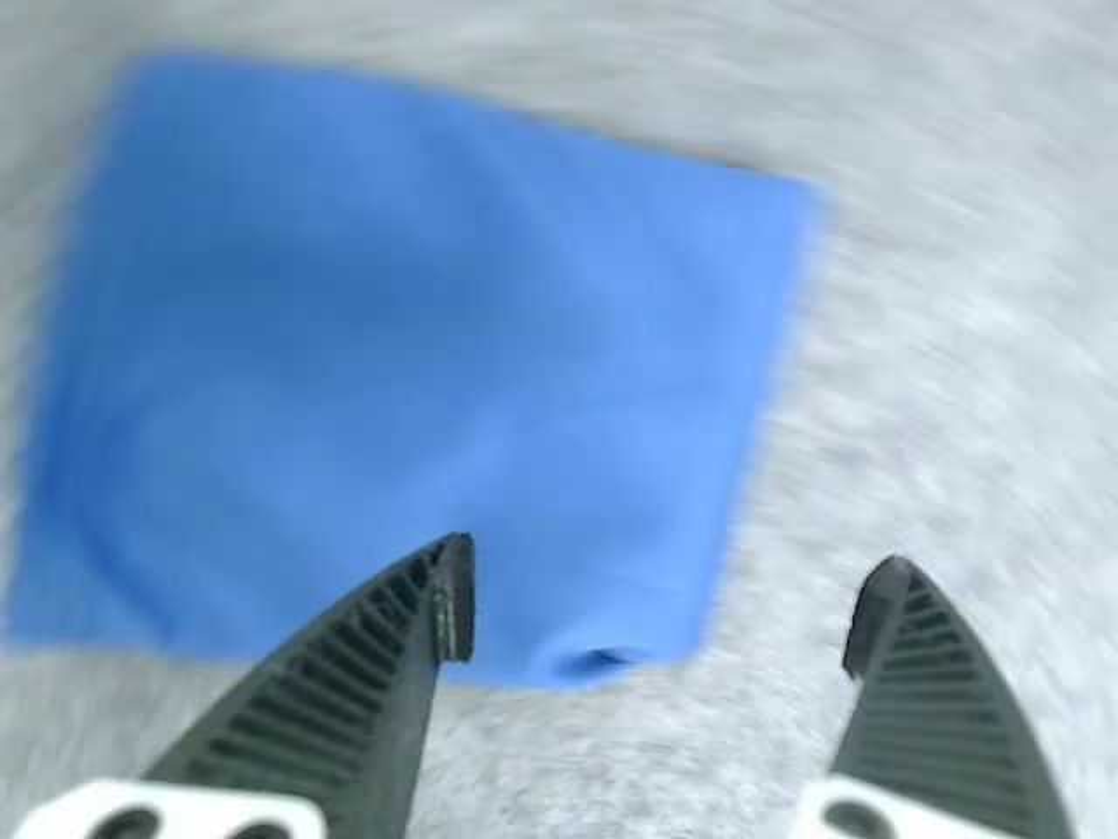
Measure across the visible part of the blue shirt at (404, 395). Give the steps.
Physical span ≈ 20.1 cm
Edge pixels: (43, 335), (748, 453)
Span in pixels = sqrt((748 - 43)^2 + (453 - 335)^2) = 715 px
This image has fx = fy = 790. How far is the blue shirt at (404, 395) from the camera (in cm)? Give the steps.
Distance = focal length * physical span / span in pixels = 790 * 20.1 / 715 = 22.2 cm
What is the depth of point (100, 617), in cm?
23.5
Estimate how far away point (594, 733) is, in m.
0.23
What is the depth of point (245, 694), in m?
0.09
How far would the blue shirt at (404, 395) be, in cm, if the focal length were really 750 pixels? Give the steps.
Distance = focal length * physical span / span in pixels = 750 * 20.1 / 715 = 21.1 cm
